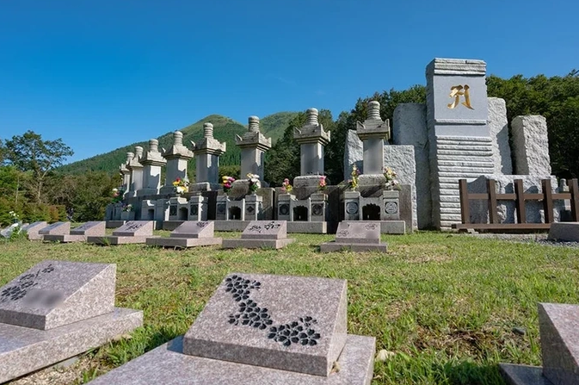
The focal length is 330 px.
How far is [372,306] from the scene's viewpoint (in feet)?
9.09

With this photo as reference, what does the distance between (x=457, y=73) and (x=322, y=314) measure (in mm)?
15207

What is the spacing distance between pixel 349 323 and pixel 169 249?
499cm

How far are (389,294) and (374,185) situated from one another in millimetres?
8152

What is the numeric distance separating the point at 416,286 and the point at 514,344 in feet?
3.75

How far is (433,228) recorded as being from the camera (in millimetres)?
13694

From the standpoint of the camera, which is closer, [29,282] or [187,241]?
[29,282]

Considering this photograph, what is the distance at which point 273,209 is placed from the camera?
1177 cm

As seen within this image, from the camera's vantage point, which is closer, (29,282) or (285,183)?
(29,282)

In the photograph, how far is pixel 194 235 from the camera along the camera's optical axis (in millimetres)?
6885

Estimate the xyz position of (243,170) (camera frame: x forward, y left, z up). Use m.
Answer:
(13.10, 1.87, 0.87)

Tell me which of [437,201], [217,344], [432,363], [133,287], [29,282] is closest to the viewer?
[217,344]

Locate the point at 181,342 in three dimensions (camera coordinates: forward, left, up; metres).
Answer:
(1.84, 0.61, -0.84)

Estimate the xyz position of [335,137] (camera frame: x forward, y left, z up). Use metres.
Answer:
(28.72, -3.99, 4.83)

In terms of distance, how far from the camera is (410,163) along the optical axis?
13.7 meters

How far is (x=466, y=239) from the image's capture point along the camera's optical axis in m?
8.03

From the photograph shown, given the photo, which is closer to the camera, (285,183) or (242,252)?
(242,252)

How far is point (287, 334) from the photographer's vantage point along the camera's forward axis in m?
1.57

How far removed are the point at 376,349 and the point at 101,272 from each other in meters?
1.95

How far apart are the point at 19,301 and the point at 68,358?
0.57m

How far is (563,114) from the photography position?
74.1 ft

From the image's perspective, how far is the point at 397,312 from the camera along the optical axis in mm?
2660

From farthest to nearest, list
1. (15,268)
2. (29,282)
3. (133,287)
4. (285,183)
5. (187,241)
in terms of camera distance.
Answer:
(285,183) > (187,241) > (15,268) > (133,287) > (29,282)
